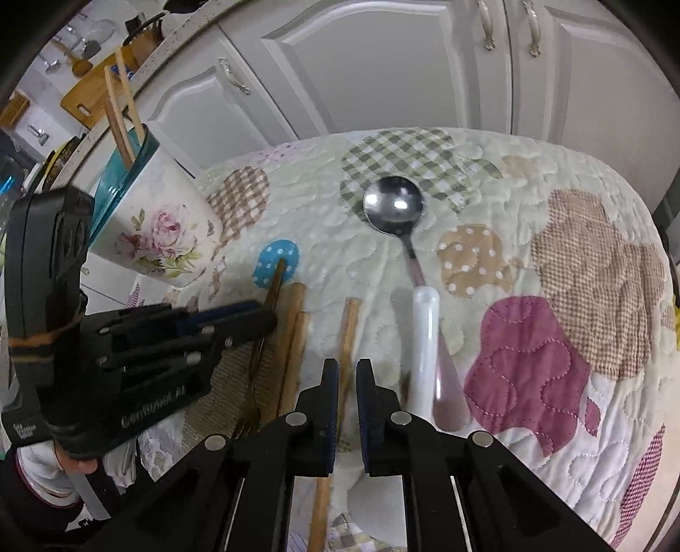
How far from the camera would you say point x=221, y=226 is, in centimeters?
24.0
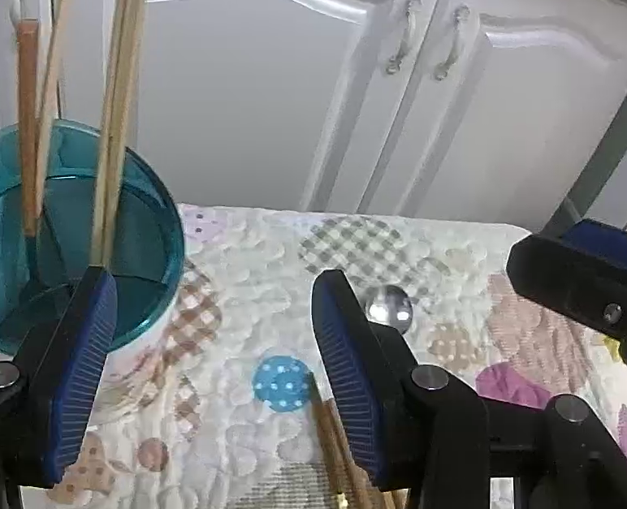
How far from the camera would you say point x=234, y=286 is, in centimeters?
36.8
